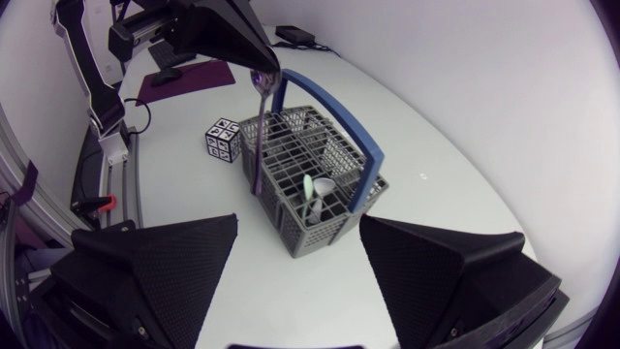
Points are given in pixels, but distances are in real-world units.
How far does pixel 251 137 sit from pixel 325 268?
250mm

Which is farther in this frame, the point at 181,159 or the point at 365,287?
the point at 181,159

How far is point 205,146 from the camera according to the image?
0.467 meters

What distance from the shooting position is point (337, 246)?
1.163ft

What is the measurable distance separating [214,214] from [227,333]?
205 mm

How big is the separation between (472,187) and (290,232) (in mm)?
558

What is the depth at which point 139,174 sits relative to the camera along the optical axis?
1.255 ft

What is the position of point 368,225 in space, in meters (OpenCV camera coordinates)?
(0.031, 0.028, 0.094)

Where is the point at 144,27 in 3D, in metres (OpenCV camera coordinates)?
(-0.101, -0.088, 0.095)

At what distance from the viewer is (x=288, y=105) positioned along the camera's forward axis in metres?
0.620

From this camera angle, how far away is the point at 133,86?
2.048ft

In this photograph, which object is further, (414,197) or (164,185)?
(414,197)

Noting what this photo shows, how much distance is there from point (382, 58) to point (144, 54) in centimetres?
118.1

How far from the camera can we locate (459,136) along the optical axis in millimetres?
614

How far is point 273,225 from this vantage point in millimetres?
364

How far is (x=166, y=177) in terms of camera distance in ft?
1.293
